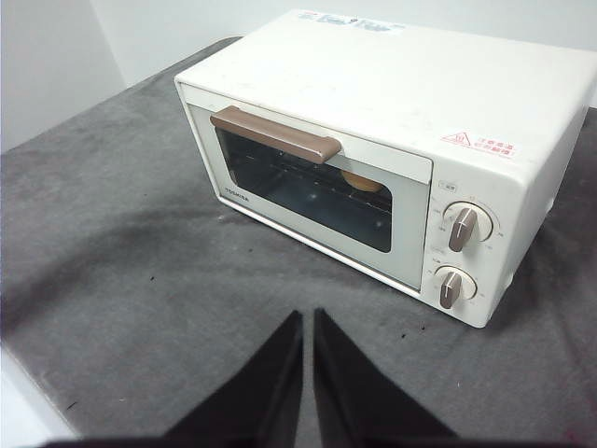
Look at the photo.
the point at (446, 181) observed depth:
307 mm
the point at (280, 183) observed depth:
572 mm
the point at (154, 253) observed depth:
548 mm
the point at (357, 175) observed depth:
391 mm
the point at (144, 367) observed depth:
432 mm
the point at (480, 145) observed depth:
299 mm
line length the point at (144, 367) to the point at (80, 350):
82 mm
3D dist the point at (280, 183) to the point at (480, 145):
316 mm
